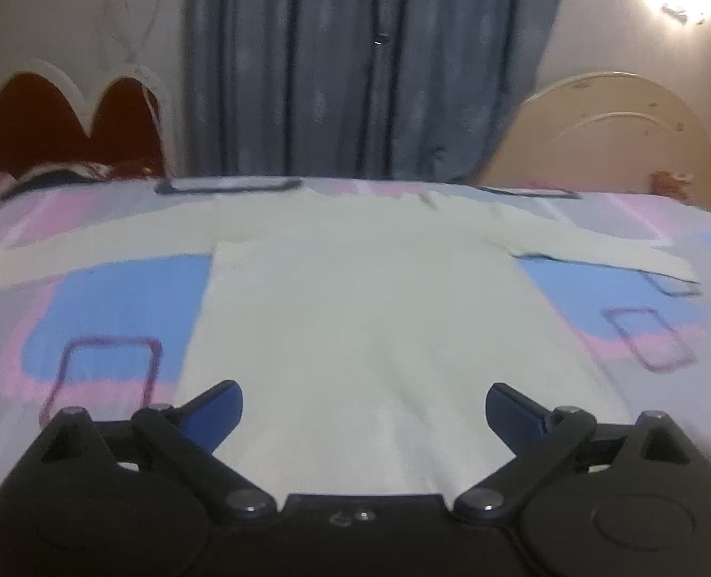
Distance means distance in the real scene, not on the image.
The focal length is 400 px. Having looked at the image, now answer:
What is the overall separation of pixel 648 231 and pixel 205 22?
1.44 metres

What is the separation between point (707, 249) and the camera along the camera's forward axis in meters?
0.57

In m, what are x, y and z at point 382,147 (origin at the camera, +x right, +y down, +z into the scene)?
(0.099, -0.530, 1.436)

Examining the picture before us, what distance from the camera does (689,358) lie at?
33.5 centimetres

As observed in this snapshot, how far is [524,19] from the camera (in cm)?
112.0

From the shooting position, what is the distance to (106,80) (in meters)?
1.16

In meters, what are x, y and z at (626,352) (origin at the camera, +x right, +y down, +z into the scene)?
(0.283, 0.067, 0.344)

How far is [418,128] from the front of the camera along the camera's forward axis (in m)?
1.37

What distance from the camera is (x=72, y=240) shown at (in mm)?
438

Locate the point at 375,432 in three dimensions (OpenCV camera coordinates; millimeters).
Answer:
(13, 100, 265)

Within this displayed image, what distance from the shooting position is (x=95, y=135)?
4.067 ft

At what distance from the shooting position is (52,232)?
0.45 meters

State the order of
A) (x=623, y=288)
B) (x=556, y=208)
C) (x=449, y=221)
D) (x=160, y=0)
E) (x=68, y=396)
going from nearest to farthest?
1. (x=68, y=396)
2. (x=623, y=288)
3. (x=449, y=221)
4. (x=556, y=208)
5. (x=160, y=0)

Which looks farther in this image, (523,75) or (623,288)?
(523,75)

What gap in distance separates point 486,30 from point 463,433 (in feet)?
4.82

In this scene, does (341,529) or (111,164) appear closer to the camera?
(341,529)

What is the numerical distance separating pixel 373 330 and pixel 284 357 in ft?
0.28

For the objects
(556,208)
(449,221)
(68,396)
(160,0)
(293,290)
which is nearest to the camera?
(68,396)

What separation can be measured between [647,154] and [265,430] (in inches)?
85.54

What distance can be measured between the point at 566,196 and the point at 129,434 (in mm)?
820

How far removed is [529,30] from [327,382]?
1.49 metres

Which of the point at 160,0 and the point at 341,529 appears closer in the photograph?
the point at 341,529

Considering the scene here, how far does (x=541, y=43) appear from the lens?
3.841ft
